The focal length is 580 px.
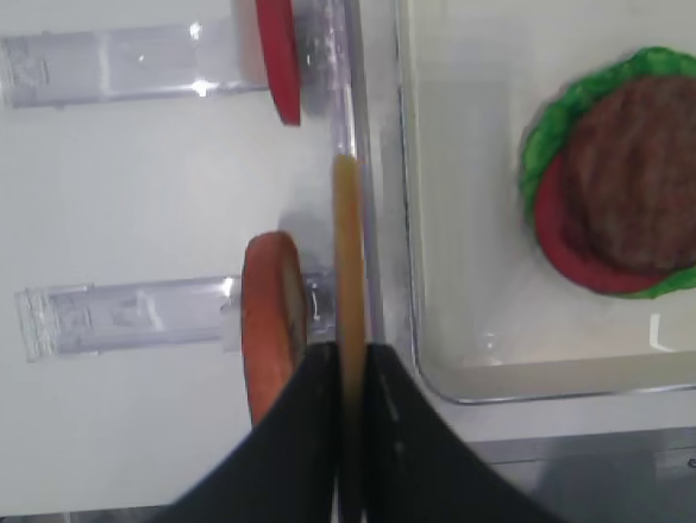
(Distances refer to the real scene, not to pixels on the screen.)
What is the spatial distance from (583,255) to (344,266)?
0.204 meters

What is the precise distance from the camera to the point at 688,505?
338 mm

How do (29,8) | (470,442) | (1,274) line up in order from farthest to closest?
1. (470,442)
2. (1,274)
3. (29,8)

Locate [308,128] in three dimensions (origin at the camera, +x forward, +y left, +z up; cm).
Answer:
(29.1, 2.0, 6.7)

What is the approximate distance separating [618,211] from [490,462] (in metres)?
0.159

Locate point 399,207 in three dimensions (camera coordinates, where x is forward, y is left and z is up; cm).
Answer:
(29.8, -2.6, 2.8)

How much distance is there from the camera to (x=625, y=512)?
34.0 centimetres

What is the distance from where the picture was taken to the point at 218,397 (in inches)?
12.54

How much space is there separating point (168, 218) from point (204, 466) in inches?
5.41

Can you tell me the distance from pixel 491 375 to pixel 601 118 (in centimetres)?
14.3

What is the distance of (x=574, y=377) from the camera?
316 millimetres

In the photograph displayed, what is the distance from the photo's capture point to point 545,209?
0.885 feet

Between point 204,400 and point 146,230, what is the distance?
0.316 feet

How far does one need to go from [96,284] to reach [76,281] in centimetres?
1.0

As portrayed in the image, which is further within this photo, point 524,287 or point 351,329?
point 524,287

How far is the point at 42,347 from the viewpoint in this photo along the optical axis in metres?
0.312

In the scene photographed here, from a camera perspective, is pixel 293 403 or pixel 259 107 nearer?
pixel 293 403

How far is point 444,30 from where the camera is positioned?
282 millimetres

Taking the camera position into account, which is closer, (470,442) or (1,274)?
(1,274)

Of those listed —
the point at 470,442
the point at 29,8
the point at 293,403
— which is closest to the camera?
the point at 293,403

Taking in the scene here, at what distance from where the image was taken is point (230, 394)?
31.8 cm

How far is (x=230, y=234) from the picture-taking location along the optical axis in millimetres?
301

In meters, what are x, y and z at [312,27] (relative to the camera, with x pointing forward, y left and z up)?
(0.282, 0.018, 0.114)
